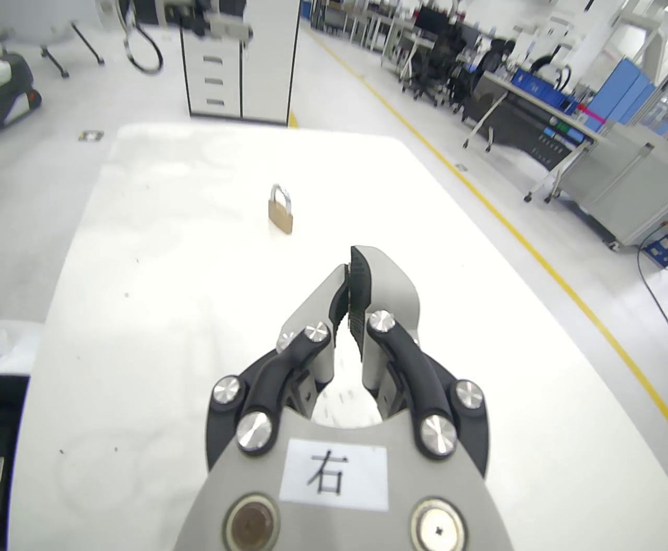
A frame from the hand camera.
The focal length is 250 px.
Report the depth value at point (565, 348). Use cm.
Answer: about 30.9 cm
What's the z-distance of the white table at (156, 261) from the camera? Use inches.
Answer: about 10.6 in
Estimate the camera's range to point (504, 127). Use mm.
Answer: about 2586 mm
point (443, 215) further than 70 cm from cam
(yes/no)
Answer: no
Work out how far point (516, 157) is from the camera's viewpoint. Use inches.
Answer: about 116.1 in
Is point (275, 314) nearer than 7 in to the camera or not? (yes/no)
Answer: no
